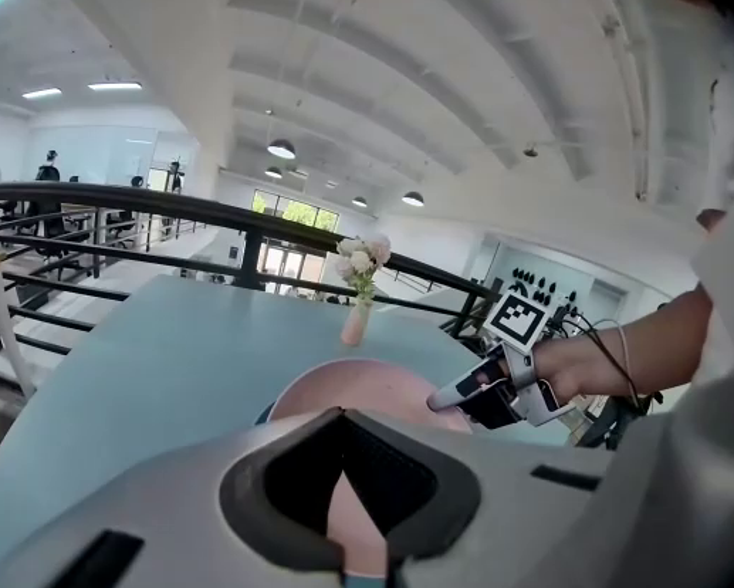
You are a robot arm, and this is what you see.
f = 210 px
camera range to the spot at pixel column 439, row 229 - 5.70 m.
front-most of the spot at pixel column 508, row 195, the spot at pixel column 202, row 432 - The spot at pixel column 202, row 432.
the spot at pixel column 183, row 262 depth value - 0.62 m.
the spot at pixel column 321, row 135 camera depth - 4.41 m.
